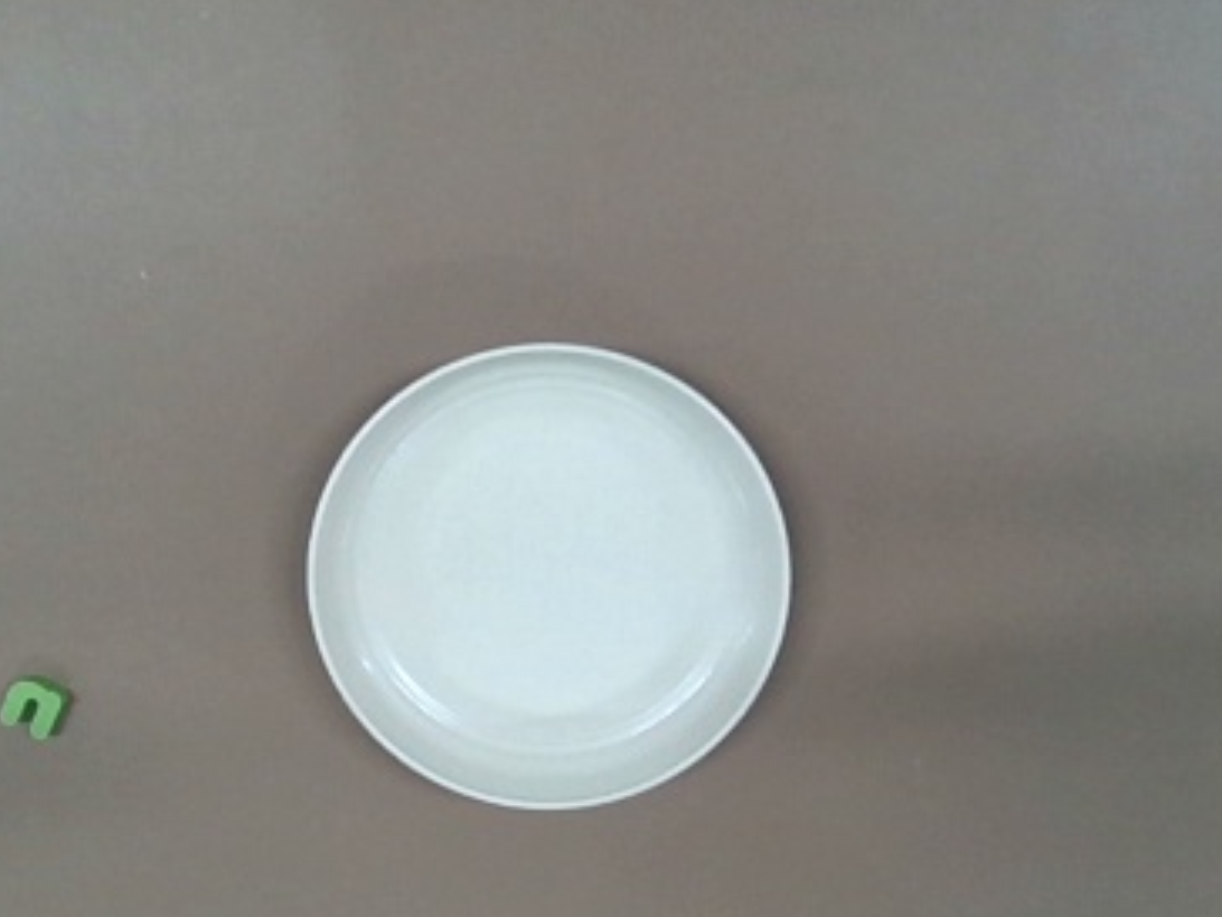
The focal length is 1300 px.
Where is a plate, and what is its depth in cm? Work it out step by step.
Pixel: (548, 562)
Edges: (310, 577), (787, 577)
Apparent span = 787 − 310 = 477 px
Real span ≈ 19.8 cm
Depth = focal length × real span / apparent span = 1300 × 19.8 / 477 = 54.0 cm
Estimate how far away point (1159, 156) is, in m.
0.521
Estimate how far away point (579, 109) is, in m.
0.519
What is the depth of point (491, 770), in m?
0.566
